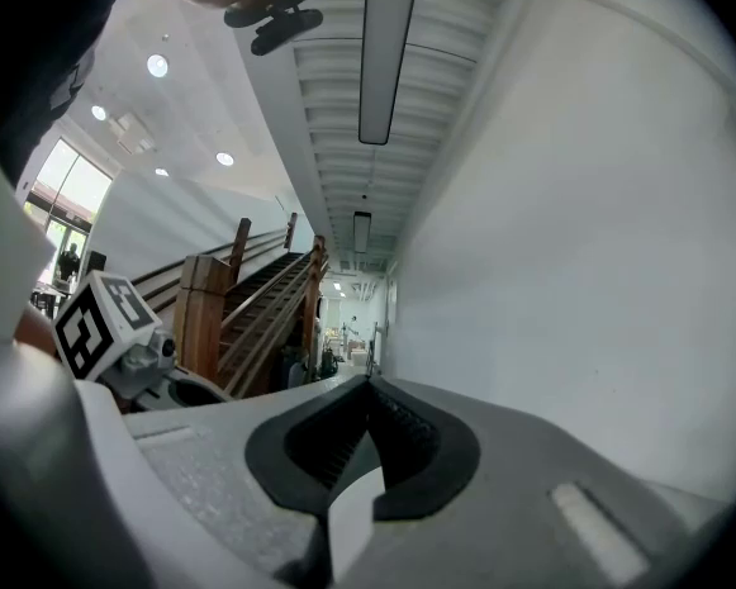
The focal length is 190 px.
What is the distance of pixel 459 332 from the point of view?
3.276 ft

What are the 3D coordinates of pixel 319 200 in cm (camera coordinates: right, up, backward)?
(-55.8, 107.3, -200.6)

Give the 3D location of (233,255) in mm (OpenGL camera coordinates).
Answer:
(-2295, 643, -2828)

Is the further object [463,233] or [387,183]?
[387,183]

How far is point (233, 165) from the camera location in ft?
6.829

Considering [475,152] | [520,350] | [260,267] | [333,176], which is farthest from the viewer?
[260,267]

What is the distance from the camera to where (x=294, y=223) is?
4.165 meters

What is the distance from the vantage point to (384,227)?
2.796m

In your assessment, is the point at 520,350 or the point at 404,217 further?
the point at 404,217

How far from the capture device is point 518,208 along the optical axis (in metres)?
0.551

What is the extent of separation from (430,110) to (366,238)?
174.8cm

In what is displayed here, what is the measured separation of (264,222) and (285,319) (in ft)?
9.042

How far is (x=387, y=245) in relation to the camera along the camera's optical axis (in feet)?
10.978

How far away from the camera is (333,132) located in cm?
125.0

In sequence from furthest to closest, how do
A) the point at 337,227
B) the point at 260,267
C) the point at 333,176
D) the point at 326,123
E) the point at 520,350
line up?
the point at 260,267 → the point at 337,227 → the point at 333,176 → the point at 326,123 → the point at 520,350

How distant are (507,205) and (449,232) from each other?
570mm

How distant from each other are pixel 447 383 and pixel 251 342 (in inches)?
55.40

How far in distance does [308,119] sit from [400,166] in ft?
3.048

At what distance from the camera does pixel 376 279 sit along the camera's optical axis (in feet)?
12.449

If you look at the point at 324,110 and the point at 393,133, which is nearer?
the point at 324,110

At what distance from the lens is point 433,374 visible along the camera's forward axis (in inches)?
50.49

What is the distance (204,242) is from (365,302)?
2986mm

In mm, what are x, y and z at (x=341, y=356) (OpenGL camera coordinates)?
(-548, -1284, -3839)
